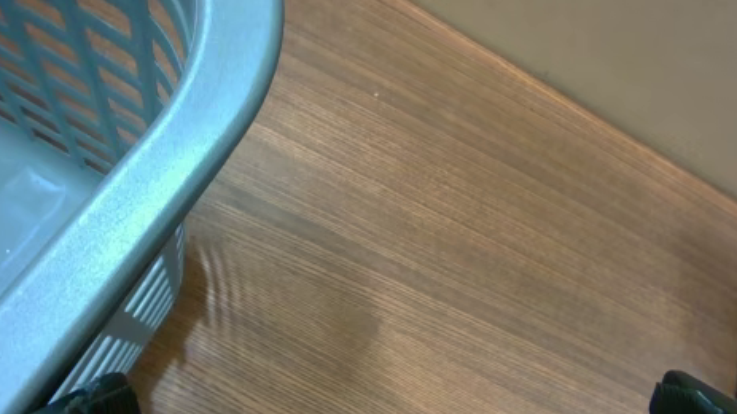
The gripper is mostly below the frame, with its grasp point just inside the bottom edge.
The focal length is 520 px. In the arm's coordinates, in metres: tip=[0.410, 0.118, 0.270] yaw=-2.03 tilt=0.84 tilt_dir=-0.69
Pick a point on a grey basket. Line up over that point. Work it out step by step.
Grey basket: at (34, 312)
Where the gripper would land: (291, 405)
Offset right in the image ≈ -0.065 m
Offset up in the image ≈ 0.014 m
Image right, in the arm's axes = (cos(yaw), sin(yaw)) = (cos(-2.03), sin(-2.03)) = (-0.443, -0.896)
Image up, in the arm's axes = (-sin(yaw), cos(yaw)) = (0.896, -0.443)
Move = offset right × image right + offset up × image up = -0.065 × (-0.443, -0.896) + 0.014 × (0.896, -0.443) = (0.041, 0.052) m
Goal = tip + move = (0.410, 0.118) + (0.041, 0.052) = (0.451, 0.170) m
Distance to move = √(0.041² + 0.052²) = 0.066 m
Lined up to begin with (within 0.02 m)? 0.066 ≥ 0.02, so no
